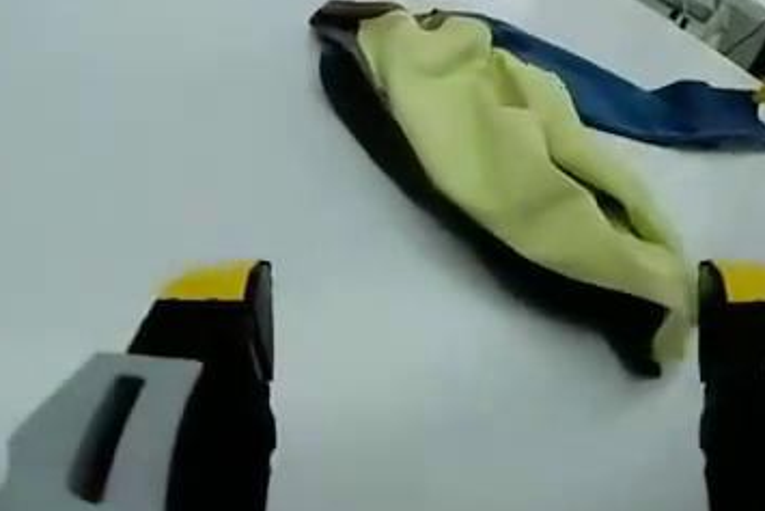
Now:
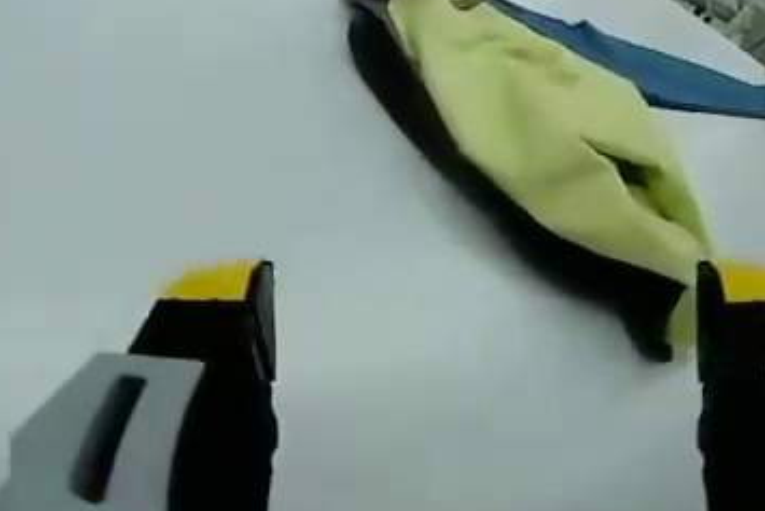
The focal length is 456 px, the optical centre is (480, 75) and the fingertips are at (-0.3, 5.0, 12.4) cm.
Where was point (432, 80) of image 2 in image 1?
[401, 111]
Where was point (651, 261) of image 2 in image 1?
[632, 285]
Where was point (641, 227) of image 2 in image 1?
[619, 251]
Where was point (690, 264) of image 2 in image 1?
[673, 282]
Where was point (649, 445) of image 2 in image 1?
[641, 460]
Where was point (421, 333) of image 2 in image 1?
[407, 363]
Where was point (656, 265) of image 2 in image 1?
[637, 289]
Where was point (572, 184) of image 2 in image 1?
[547, 212]
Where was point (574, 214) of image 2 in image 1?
[551, 242]
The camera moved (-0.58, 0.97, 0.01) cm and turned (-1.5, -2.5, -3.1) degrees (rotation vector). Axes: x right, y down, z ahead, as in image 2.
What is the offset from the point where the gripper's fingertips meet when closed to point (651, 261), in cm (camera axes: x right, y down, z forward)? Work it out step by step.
In image 1: (632, 285)
Lens distortion: too large to triangulate
Depth by eye ≈ 18.2 cm
Right of the camera ≈ 7.7 cm
Down from the camera ≈ 8.4 cm
Offset = (right, down, depth) − fingertips = (7.7, 8.4, 18.2) − (-0.3, 5.0, 12.4) = (8.0, 3.4, 5.8) cm
Is that point where the fingertips would close? no
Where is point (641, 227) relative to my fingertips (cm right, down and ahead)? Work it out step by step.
In image 1: (619, 251)
Lens distortion: too large to triangulate
Depth by eye ≈ 19.3 cm
Right of the camera ≈ 7.4 cm
Down from the camera ≈ 7.0 cm
Offset = (right, down, depth) − fingertips = (7.4, 7.0, 19.3) − (-0.3, 5.0, 12.4) = (7.7, 2.0, 6.9) cm
Is that point where the fingertips would close? no
